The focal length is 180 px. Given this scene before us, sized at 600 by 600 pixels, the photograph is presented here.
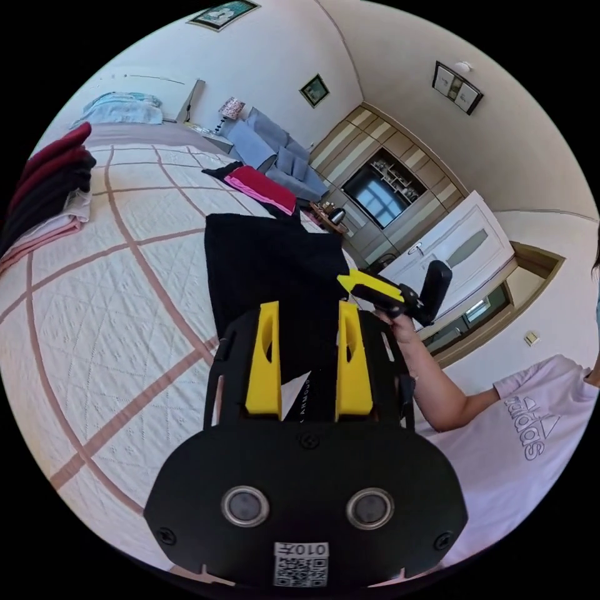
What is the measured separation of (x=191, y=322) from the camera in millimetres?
187

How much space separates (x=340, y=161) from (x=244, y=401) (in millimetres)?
4254

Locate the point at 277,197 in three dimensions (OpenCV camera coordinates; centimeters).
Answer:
(-9.7, -42.9, 61.3)

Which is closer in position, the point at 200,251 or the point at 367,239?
the point at 200,251

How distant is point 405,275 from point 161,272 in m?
2.314

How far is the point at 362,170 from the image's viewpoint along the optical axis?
289.0 cm

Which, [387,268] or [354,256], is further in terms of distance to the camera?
[354,256]

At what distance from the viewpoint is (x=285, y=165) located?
7.426 feet

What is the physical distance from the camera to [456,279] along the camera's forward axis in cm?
161.9

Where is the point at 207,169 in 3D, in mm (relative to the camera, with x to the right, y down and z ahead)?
(-354, -511, 478)

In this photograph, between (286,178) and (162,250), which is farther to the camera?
(286,178)

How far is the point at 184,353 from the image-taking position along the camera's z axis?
6.40 inches

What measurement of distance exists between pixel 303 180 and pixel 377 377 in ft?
12.285

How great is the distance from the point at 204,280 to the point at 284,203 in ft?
1.766

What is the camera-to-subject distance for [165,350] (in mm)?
149

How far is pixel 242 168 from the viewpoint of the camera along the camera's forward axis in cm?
58.5

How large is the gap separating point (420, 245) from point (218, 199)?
2.147 metres

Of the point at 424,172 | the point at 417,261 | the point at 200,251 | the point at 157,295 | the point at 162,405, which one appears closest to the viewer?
the point at 162,405

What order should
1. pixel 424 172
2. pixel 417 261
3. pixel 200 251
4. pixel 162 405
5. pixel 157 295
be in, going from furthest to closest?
pixel 424 172 → pixel 417 261 → pixel 200 251 → pixel 157 295 → pixel 162 405

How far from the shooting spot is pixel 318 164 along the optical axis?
9.991 feet

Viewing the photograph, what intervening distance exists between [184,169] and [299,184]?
99.63 inches

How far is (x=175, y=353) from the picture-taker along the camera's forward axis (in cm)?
15.5

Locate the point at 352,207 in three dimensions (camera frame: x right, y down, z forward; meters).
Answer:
(1.077, -2.077, 3.271)
